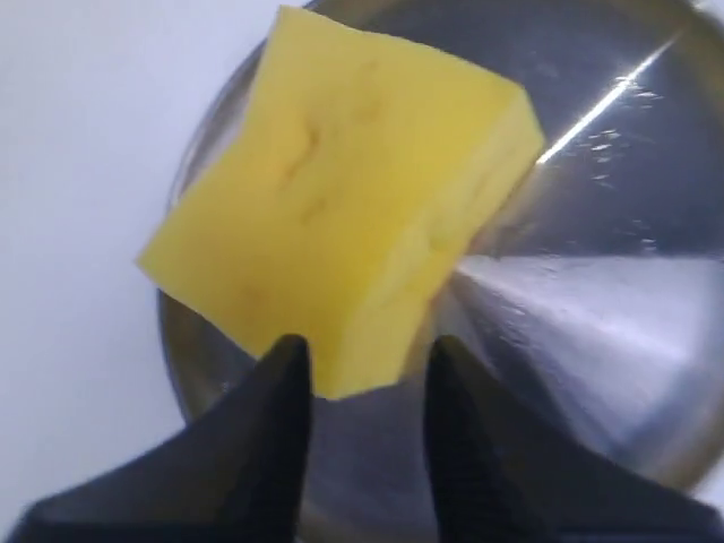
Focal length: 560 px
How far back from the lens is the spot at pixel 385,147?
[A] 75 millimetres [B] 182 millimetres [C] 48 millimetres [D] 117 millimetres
B

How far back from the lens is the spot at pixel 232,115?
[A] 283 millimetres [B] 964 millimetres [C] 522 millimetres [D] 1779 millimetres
A

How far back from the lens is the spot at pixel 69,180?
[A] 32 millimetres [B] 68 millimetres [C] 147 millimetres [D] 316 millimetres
D

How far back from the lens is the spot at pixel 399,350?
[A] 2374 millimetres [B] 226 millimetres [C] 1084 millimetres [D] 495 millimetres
B

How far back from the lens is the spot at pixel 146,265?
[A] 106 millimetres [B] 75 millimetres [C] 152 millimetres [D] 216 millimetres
D

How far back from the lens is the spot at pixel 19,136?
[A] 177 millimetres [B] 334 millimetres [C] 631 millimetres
B

